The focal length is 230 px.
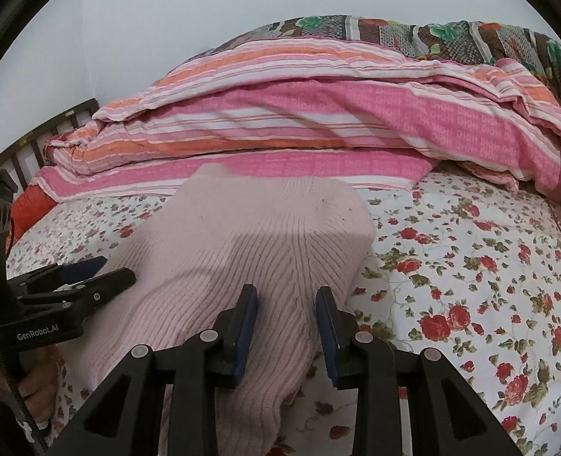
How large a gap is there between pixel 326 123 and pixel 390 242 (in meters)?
0.19

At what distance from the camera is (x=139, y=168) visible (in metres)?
0.47

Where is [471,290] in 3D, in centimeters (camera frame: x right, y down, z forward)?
(14.9, 4.8, 13.1)

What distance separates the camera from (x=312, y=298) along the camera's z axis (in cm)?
12.1

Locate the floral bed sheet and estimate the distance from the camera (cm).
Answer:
(470, 279), 13.9 cm

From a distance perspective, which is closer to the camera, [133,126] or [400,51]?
[400,51]

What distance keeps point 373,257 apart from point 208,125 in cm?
33.0

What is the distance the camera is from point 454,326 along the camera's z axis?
0.368 feet

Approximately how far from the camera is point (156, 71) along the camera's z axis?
1.994 feet

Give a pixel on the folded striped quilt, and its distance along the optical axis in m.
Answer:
(320, 129), 0.307 m

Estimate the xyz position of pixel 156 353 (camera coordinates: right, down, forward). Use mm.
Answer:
(-47, 46, 69)

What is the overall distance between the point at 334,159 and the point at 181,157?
30.4 cm

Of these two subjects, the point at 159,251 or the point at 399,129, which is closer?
the point at 159,251

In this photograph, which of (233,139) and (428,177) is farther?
(233,139)

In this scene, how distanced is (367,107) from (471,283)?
237 mm

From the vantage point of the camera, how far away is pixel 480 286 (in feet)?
0.43

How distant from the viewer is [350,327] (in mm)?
84

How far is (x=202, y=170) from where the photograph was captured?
29.5cm

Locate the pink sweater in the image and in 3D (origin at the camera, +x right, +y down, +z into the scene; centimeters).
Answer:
(244,249), at (-2.5, 1.5, 15.9)

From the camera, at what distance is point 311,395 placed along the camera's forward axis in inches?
3.95
